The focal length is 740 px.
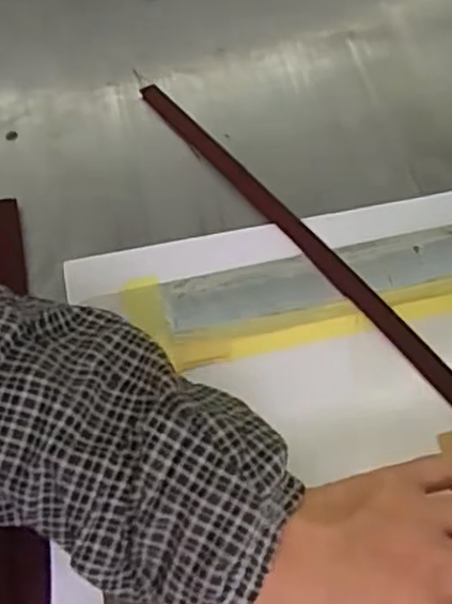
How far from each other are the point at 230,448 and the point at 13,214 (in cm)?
26.1

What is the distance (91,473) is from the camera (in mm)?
373

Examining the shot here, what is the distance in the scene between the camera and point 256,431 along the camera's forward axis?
39.6 centimetres

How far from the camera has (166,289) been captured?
1.629 ft

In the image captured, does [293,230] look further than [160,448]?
Yes

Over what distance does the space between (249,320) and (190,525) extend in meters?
0.158

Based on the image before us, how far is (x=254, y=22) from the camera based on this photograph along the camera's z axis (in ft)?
1.973

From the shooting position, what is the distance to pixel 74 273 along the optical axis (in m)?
0.507

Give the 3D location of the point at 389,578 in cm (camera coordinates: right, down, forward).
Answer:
(7.6, 12.6, 35.6)

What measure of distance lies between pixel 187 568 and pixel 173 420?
0.221 feet

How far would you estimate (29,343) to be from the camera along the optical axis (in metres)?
0.402

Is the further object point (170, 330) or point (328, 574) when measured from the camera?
point (170, 330)

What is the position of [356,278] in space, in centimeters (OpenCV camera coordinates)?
(8.8, -1.7, 49.3)

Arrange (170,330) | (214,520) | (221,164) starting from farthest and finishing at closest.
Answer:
(221,164), (170,330), (214,520)

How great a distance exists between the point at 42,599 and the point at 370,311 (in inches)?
9.91

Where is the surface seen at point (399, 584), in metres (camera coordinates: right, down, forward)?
(0.080, 0.128, 0.354)

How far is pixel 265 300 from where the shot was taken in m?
0.493

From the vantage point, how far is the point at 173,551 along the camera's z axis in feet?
1.207

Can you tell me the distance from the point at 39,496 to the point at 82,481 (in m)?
0.029

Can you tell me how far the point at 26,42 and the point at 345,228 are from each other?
31.5cm

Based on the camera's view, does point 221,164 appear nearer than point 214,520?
No

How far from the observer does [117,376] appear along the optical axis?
0.406 meters

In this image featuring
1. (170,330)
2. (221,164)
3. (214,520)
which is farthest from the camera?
(221,164)
